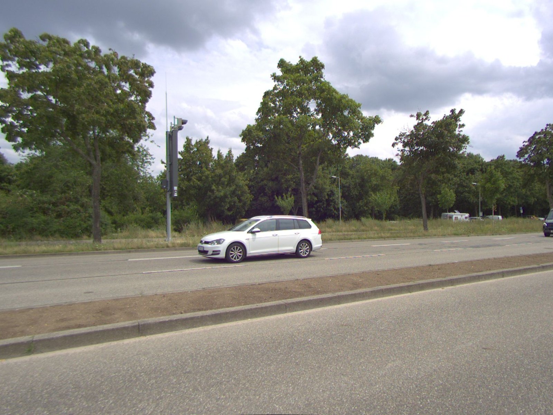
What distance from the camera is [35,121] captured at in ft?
53.8

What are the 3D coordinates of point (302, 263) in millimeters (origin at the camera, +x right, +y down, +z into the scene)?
(766, 1563, 9910)

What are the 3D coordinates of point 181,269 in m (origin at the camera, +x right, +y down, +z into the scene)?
(-2.40, 1.52, 8.63)

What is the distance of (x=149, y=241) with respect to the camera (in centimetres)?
1614

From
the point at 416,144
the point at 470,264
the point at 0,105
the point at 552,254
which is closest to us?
the point at 470,264

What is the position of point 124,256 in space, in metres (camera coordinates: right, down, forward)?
(-5.56, 1.72, 12.46)

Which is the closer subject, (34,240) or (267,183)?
(34,240)

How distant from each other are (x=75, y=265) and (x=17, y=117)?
8.98 m

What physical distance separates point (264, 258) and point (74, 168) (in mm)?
16878

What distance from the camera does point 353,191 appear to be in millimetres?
50902

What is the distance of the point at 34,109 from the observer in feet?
44.0

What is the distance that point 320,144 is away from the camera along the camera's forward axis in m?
21.2

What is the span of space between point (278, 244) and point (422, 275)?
215 inches

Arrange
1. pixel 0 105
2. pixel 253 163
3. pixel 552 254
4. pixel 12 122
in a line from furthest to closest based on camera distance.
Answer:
pixel 253 163, pixel 12 122, pixel 0 105, pixel 552 254

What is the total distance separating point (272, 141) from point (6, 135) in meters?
12.9

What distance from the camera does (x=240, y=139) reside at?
21.5 meters

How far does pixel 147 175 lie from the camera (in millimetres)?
24706

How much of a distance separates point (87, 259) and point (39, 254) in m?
3.54

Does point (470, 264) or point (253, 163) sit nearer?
point (470, 264)

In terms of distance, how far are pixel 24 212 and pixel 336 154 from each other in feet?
65.1

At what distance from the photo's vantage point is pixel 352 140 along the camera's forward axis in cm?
2258

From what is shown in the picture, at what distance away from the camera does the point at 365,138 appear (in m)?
22.0

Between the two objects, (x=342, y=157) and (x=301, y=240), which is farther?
(x=342, y=157)
